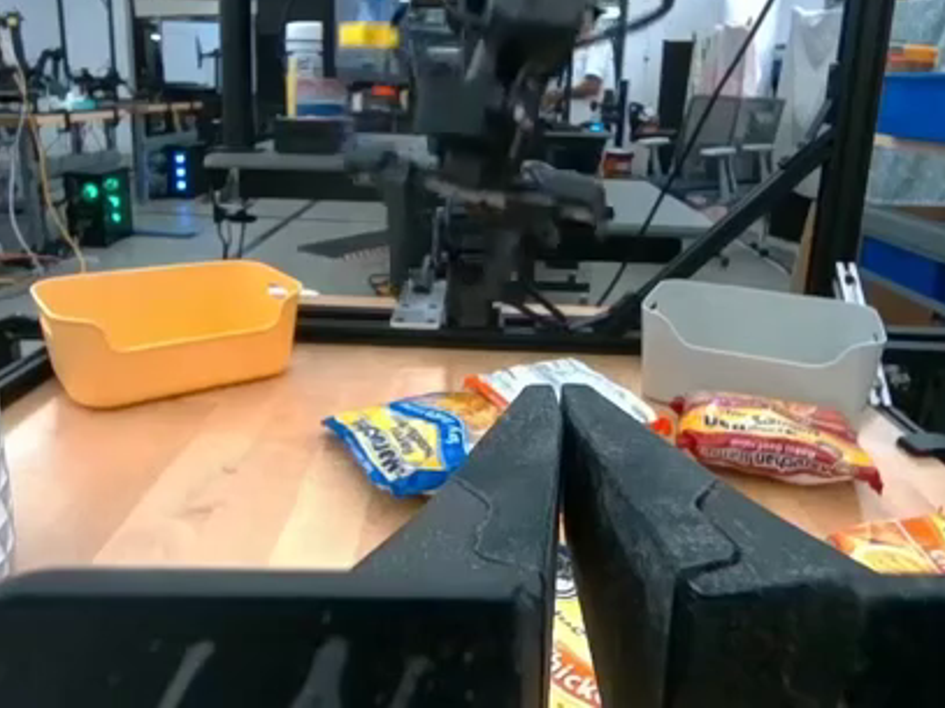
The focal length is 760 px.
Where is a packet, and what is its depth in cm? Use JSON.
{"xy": [778, 439], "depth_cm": 50.6}
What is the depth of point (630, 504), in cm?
7.1
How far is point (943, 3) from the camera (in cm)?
367.1
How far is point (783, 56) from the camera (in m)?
5.215
